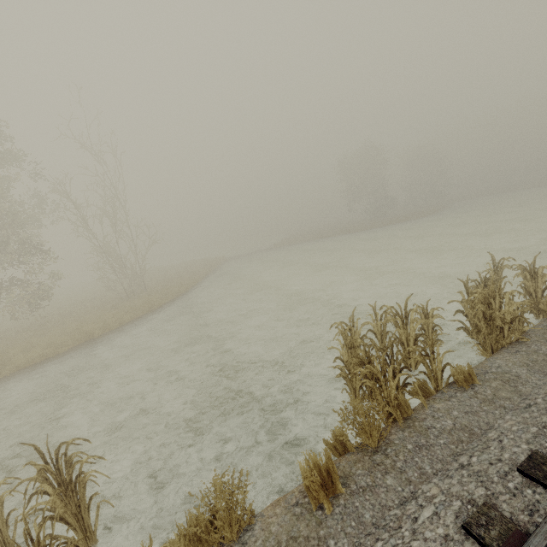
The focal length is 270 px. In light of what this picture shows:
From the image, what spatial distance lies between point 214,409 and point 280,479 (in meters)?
2.74

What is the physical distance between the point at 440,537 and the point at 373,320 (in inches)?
191

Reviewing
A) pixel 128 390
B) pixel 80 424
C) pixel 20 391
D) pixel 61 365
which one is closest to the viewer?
pixel 80 424

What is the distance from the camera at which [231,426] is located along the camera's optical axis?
20.0ft

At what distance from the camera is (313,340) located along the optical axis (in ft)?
30.6

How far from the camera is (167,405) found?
24.4 feet

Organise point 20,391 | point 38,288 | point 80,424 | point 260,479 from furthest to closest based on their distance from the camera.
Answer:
point 38,288, point 20,391, point 80,424, point 260,479

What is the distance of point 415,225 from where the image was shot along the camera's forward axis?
32.7 metres

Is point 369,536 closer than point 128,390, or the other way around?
point 369,536

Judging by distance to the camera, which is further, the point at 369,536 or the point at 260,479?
the point at 260,479

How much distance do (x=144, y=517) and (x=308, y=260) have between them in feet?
74.3

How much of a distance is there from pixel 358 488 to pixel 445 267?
45.4 feet

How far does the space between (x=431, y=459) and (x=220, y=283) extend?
20.7 meters

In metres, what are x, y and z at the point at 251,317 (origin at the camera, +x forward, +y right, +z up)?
(13.02, -1.04, -2.10)

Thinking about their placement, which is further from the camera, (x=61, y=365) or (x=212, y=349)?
(x=61, y=365)

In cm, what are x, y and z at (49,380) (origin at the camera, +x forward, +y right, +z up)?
(1066, -871, -418)

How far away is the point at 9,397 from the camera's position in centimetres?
992

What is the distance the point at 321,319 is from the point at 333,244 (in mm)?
22905

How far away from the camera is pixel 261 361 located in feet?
28.5

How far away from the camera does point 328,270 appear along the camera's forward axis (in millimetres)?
19672
